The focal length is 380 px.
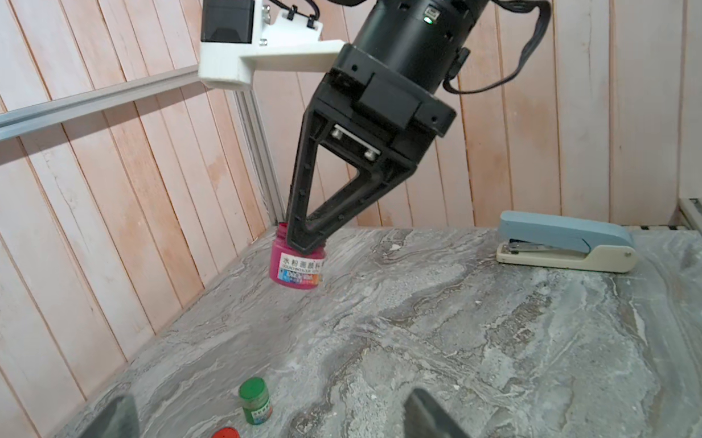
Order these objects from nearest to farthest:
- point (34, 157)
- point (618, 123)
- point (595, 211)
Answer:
point (34, 157)
point (618, 123)
point (595, 211)

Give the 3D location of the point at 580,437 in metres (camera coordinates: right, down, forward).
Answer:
(0.186, 0.170, 0.385)

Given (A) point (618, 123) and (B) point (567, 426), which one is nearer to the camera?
(B) point (567, 426)

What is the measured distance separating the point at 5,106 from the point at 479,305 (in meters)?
0.662

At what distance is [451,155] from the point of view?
751 millimetres

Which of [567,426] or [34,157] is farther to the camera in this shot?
[34,157]

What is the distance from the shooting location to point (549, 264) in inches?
23.02

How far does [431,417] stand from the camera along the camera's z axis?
9.0 centimetres

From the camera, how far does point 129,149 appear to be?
569 millimetres

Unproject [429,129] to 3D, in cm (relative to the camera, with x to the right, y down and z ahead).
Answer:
(3.5, -4.0, 18.8)

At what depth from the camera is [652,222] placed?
699 mm

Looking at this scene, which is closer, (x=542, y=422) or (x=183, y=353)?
(x=542, y=422)

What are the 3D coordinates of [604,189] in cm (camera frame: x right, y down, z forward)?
(38.6, -4.8, 70.0)

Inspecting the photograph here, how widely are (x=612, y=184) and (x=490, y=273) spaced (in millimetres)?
260

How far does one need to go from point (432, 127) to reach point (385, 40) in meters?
0.046

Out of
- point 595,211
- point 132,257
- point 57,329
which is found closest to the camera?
point 57,329

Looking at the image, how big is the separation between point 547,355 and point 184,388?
42.5cm

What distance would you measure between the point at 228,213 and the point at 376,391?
1.544ft

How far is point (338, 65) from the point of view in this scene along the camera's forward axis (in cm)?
17.0

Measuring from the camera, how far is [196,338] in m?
0.571

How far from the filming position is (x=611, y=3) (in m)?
0.597

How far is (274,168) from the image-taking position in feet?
2.855

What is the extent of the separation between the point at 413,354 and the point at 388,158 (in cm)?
34.8
